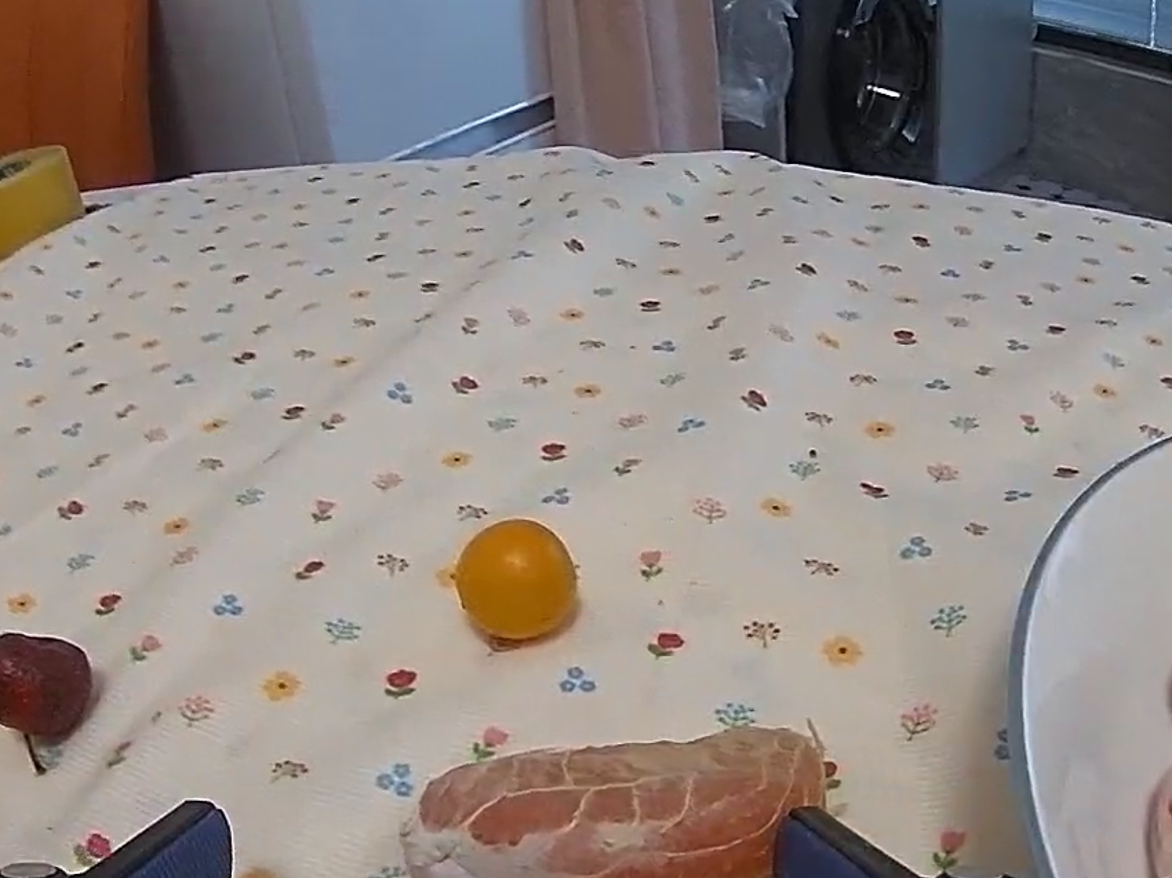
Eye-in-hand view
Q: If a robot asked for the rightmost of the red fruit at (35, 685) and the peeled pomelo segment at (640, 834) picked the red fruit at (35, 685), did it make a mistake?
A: yes
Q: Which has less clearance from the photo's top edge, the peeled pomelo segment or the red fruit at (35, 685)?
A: the red fruit
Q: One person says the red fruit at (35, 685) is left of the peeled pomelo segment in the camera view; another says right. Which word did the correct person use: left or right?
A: left
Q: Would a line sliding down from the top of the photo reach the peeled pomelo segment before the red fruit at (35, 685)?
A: no
